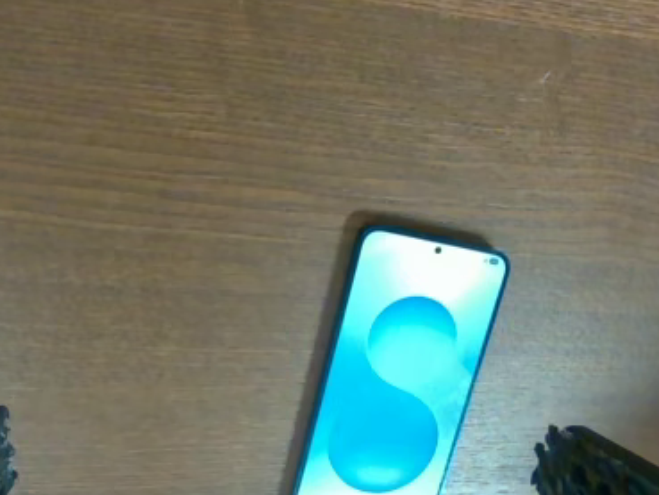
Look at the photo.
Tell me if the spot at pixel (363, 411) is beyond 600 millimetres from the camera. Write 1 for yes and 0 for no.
0
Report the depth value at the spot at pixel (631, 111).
291 millimetres
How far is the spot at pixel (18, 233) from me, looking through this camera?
234 millimetres
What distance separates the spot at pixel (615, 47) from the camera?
282 millimetres
